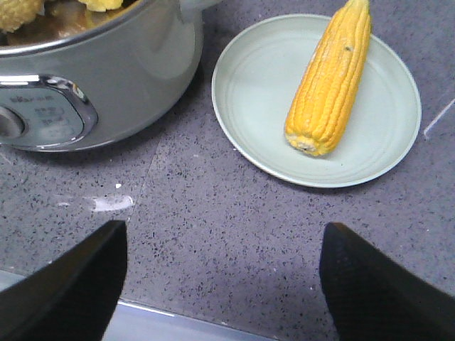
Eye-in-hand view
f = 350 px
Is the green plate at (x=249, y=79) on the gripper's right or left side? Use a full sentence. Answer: Compared with the jaws, the green plate at (x=249, y=79) is off to the right.
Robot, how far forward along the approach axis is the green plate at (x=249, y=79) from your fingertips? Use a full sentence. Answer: To be level with the green plate at (x=249, y=79), the gripper must still advance 26.4 centimetres.
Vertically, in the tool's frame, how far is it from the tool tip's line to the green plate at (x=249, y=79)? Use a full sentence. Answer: Looking through the wrist camera, the vertical separation between the gripper's forward line and the green plate at (x=249, y=79) is 1.8 centimetres up.
